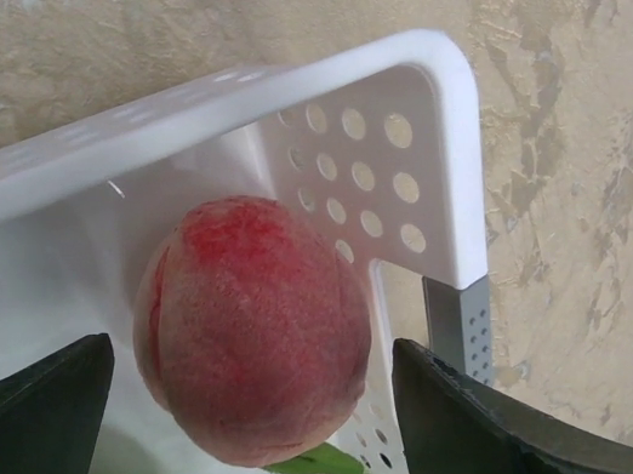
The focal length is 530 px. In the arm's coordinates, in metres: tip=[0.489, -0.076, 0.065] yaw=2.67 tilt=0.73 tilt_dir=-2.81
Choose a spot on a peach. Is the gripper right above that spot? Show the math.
Peach: at (252, 337)
Where the gripper would land: (250, 348)
Error right in the image ≈ -0.009 m
Error up in the image ≈ 0.013 m
Image right, in the arm's axes = (cos(yaw), sin(yaw)) = (cos(2.67), sin(2.67)) = (-0.891, 0.454)
Image up, in the arm's axes = (-sin(yaw), cos(yaw)) = (-0.454, -0.891)
Move = error right · image right + error up · image up = -0.009 · (-0.891, 0.454) + 0.013 · (-0.454, -0.891) = (0.002, -0.016) m
Goal = tip + move = (0.489, -0.076) + (0.002, -0.016) = (0.491, -0.092) m
Distance to move = √(0.002² + (-0.016)²) = 0.016 m
Lined up (within 0.02 m)? 0.016 < 0.02, so yes
